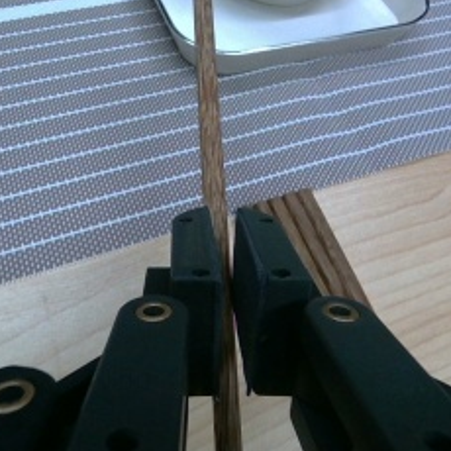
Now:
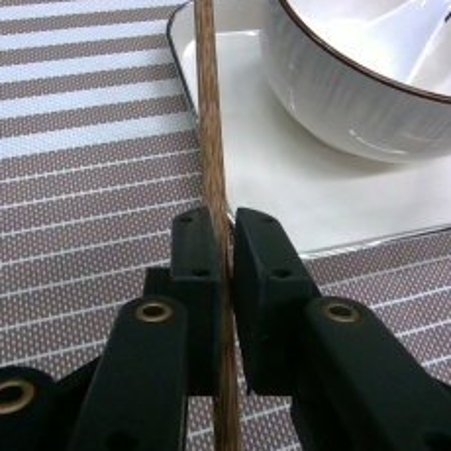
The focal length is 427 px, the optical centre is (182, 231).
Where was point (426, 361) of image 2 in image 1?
[340, 131]
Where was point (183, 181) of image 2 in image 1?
[141, 29]
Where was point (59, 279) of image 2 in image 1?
[48, 94]
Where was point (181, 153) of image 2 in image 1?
[138, 12]
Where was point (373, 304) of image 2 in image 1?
[297, 98]
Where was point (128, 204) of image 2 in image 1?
[98, 46]
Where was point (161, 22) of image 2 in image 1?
out of view
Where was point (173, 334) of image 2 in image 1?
on the gripper
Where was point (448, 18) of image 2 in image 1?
out of view
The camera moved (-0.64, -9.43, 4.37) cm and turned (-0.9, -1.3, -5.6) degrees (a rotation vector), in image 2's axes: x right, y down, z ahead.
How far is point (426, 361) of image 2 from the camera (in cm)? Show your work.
Match in image 1: (340, 131)
Lens distortion: small
Without the rotation = (340, 131) rotated by (0.9, 1.3, 5.6) degrees = (361, 140)
Parallax in y = 140 - 361 = -221 px
Pixels from centre = 140 - 231 = -91 px
Depth = (focal length * move down - pixels from centre * move ahead) / parallax = (427 * (-9.43) - (-91) * 4.37) / (-221) = (-4026.61 - (-397.67)) / (-221) = -3628.94 / (-221) = 16.4 cm
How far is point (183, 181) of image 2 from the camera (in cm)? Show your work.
Match in image 1: (141, 29)
Lens distortion: small
Without the rotation = (141, 29) rotated by (0.9, 1.3, 5.6) degrees = (171, 18)
Parallax in y = 18 - 181 = -163 px
Pixels from centre = 18 - 231 = -213 px
Depth = (focal length * move down - pixels from centre * move ahead) / parallax = (427 * (-9.43) - (-213) * 4.37) / (-163) = (-4026.61 - (-930.81)) / (-163) = -3095.8 / (-163) = 19.0 cm
